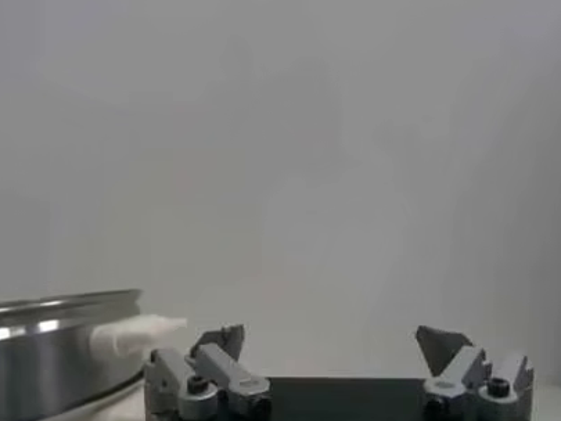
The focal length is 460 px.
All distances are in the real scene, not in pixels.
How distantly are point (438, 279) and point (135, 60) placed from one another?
1.830 ft

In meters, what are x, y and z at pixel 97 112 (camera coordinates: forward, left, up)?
(0.705, 0.269, 0.144)

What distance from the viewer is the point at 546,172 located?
683 mm

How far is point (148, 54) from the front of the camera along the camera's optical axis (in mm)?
699

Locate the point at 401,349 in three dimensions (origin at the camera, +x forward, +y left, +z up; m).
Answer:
(0.679, -0.184, -0.212)

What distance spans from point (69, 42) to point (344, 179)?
0.45 m

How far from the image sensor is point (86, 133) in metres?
0.71

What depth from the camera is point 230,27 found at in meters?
0.70

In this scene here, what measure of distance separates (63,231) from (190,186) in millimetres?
203

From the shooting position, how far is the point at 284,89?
704mm

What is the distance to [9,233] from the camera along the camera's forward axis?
0.71m

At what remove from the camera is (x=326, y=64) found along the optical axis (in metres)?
0.70

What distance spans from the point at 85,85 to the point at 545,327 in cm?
78.1

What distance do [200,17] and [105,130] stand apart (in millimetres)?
219

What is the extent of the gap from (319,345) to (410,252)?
0.20 m

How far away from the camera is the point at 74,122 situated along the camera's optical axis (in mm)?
705

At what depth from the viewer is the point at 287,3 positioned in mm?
706

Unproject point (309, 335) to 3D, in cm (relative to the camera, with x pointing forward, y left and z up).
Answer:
(68.8, -4.5, -19.0)
